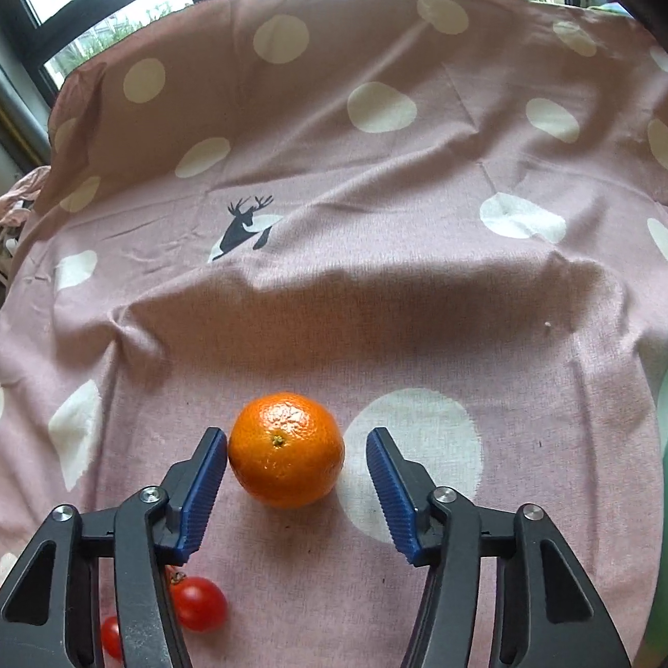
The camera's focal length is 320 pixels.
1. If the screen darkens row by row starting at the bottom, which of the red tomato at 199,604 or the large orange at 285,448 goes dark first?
the red tomato
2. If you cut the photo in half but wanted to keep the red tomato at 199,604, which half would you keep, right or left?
left
